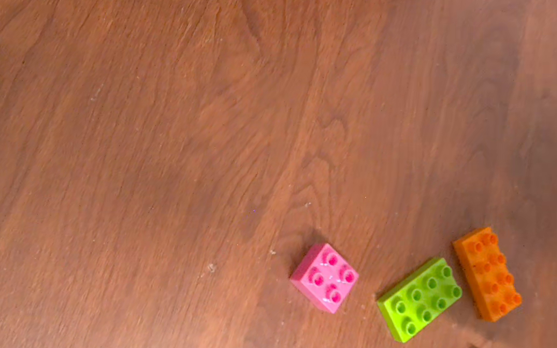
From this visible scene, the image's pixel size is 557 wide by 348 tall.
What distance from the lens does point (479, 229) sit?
331mm

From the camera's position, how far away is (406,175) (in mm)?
317

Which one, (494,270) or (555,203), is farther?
(555,203)

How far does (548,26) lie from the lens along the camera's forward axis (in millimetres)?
423

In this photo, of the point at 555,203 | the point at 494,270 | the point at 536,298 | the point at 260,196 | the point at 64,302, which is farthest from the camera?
the point at 555,203

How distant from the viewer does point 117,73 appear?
0.775 feet

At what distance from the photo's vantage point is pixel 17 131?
0.204m

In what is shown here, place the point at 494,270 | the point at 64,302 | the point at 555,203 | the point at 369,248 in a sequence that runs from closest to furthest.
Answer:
the point at 64,302 < the point at 369,248 < the point at 494,270 < the point at 555,203

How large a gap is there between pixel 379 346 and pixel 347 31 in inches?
9.30

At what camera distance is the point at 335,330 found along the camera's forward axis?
26.6 cm

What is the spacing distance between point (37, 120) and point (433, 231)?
30.6 cm

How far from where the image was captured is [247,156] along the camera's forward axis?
264 mm

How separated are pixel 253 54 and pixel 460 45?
0.673 feet

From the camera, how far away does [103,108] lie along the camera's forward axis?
22.8cm

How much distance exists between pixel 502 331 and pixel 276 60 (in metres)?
0.282

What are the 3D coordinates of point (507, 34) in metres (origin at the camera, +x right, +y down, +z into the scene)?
(0.216, -0.124, 0.397)

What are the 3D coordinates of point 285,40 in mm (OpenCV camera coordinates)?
(3, -97, 294)

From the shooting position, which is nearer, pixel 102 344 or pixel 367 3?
pixel 102 344

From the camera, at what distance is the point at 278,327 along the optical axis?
0.818ft

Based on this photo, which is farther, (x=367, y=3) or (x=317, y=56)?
(x=367, y=3)

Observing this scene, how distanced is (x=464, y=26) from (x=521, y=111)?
0.307ft

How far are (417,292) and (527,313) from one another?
12.3 centimetres

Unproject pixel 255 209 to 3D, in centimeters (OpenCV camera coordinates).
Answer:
(-1.9, 2.4, 25.9)
